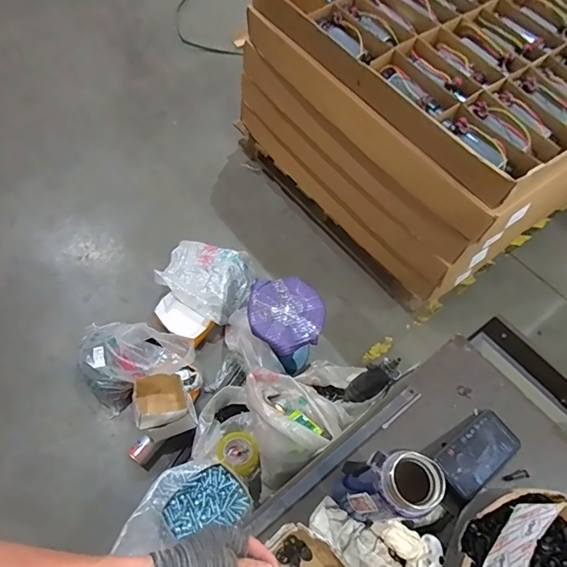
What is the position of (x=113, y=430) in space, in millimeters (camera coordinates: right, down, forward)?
(-526, 454, 1239)

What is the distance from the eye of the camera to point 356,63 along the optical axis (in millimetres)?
1300

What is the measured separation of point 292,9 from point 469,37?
0.522 m

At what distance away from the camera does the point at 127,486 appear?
1.179m

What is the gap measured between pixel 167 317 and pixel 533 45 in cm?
135.7

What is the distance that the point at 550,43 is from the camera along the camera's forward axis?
139.8 cm

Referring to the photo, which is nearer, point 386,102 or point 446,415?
point 446,415

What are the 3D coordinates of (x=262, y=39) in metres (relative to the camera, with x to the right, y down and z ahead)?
(-0.082, -0.802, 1.541)

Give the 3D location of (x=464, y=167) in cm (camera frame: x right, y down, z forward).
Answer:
(44.8, -28.1, 117.6)

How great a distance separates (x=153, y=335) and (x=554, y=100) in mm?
1280

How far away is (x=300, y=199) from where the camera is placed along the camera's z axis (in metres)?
1.765

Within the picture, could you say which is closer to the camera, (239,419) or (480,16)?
(239,419)

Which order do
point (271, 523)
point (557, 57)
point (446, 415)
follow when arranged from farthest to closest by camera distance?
point (557, 57), point (446, 415), point (271, 523)

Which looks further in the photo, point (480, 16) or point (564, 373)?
point (564, 373)

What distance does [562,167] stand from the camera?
1.234 meters

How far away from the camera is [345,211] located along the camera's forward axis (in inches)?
64.65

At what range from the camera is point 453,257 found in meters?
1.305

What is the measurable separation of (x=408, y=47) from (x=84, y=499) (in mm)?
1581

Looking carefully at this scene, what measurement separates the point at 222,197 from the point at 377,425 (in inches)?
52.63

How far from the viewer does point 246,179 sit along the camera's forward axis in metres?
1.876

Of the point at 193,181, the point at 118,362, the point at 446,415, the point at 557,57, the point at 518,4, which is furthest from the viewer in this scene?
the point at 193,181

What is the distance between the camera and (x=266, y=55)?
1.553 meters

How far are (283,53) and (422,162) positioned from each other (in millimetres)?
600
